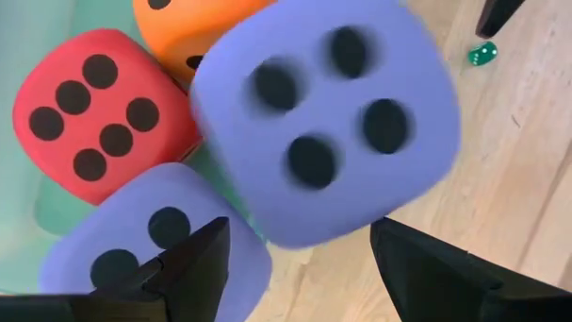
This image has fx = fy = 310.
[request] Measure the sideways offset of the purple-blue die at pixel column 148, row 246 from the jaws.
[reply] Left 60 mm
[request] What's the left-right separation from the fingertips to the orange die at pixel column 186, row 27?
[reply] Left 51 mm
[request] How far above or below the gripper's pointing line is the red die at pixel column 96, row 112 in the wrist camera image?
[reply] Up 32 mm
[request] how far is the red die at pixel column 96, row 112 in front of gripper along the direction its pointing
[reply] ~57 mm
